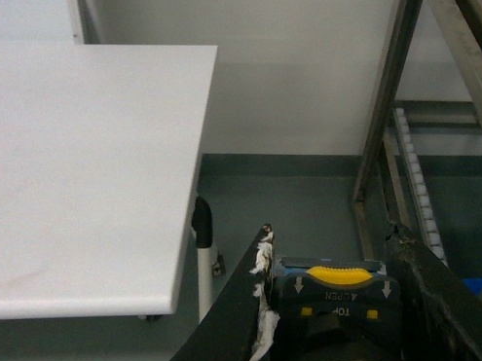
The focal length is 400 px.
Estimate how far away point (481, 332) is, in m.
0.064
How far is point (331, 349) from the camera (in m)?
0.073
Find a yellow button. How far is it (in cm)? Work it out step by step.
Pixel: (341, 274)
Opposite edges: (308, 275), (371, 278)
Size in pixels = √((371 - 308)² + (278 - 275)²) = 63 px
Actual size ≈ 1.3 cm
Depth = focal length · actual size / size in pixels = 400 · 1.3 / 63 = 8.3 cm
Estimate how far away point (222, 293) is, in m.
0.073
